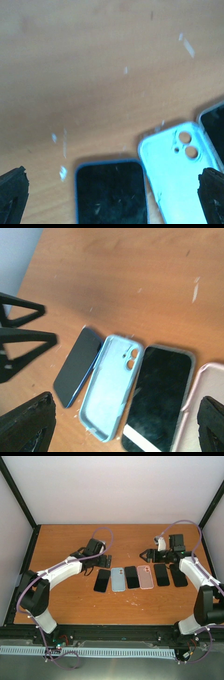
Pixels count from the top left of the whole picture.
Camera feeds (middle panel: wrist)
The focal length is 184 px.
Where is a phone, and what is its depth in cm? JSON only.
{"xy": [77, 366], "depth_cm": 33.9}
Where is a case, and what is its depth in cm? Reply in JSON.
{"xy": [111, 384], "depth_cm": 28.5}
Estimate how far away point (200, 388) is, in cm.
20.7
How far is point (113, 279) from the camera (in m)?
0.347
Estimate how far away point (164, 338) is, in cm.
25.3
